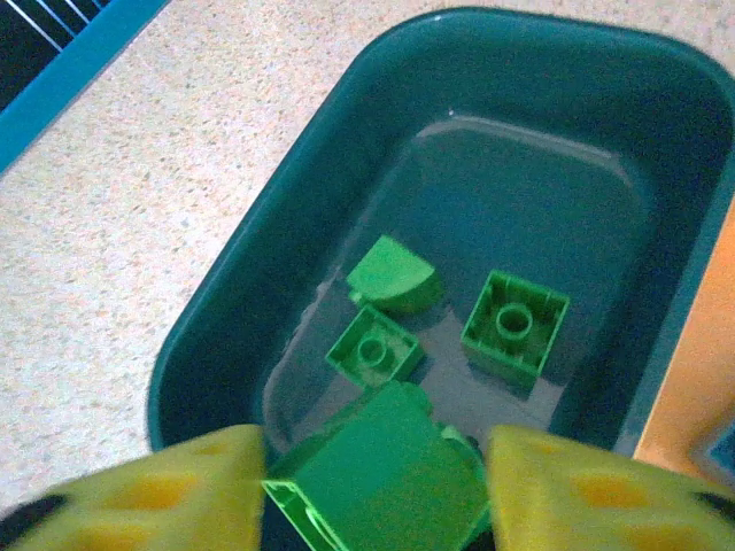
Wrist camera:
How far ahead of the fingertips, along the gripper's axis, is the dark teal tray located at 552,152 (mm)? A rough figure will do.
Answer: about 176 mm
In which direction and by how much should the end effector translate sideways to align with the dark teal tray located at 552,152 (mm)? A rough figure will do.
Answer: right by 96 mm
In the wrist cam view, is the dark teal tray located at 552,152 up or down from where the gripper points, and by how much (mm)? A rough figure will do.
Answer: up by 28 mm
